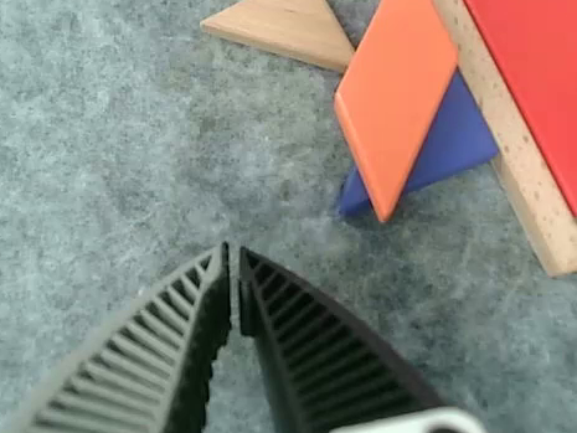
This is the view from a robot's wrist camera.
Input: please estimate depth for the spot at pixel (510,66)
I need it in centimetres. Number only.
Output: 14.2
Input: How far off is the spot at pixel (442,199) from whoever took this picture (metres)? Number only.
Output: 0.142
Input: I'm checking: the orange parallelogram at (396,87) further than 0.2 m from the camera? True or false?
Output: False
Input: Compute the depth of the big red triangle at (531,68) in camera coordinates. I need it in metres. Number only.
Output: 0.142
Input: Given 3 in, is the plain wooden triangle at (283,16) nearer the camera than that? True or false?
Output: False
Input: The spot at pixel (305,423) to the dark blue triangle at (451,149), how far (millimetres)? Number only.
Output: 78
